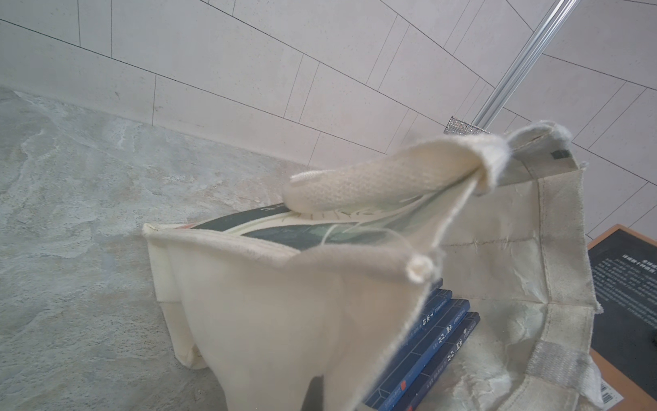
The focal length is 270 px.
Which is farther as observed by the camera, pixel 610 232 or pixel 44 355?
pixel 610 232

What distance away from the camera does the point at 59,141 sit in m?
0.354

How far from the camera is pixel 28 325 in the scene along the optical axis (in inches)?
7.39

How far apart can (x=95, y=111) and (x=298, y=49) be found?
35.9 centimetres

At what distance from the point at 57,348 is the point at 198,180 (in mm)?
259

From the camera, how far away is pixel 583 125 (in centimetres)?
66.7

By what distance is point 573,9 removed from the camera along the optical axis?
0.708 meters

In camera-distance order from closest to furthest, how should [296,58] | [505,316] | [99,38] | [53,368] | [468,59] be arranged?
[53,368]
[505,316]
[99,38]
[296,58]
[468,59]

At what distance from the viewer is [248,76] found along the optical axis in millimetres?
536

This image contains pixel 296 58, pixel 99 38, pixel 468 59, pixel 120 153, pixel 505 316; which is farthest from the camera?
pixel 468 59

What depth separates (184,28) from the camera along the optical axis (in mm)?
464

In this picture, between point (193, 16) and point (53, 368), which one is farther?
point (193, 16)

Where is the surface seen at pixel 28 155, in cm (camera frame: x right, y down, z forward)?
(-34.3, -5.2, 31.4)

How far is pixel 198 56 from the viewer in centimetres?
49.0

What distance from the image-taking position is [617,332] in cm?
39.0

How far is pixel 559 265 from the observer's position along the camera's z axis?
204mm

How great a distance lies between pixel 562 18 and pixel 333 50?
2.012 ft

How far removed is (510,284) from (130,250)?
1.181ft

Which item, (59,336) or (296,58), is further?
(296,58)

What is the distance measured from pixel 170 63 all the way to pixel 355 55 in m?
0.350

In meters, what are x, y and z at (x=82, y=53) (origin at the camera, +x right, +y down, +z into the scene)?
(-0.375, -0.216, 0.433)

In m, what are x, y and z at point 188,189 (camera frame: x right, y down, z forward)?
(-0.197, -0.019, 0.383)

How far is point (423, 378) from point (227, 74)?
1.777 ft
